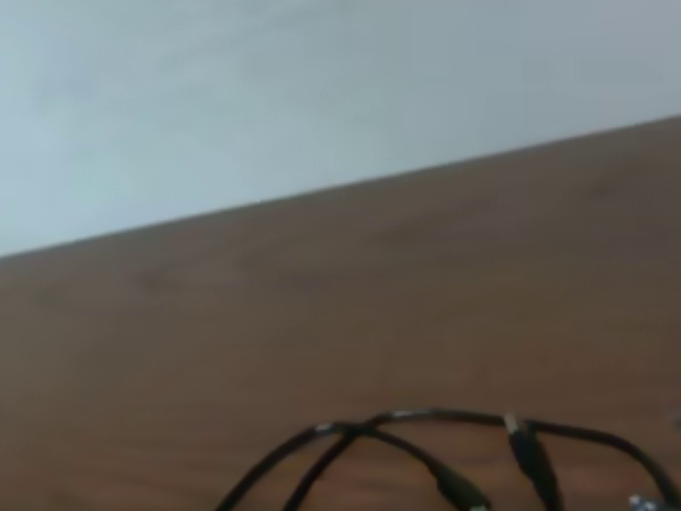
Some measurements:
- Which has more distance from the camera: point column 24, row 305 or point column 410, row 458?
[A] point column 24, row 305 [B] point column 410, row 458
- A
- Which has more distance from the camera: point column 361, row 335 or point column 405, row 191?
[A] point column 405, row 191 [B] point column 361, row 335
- A
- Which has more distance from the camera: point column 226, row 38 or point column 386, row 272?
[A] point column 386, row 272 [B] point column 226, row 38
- B
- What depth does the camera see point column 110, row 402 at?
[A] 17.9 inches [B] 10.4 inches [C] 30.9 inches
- A
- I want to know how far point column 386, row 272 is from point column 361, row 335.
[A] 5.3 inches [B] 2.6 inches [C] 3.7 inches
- B
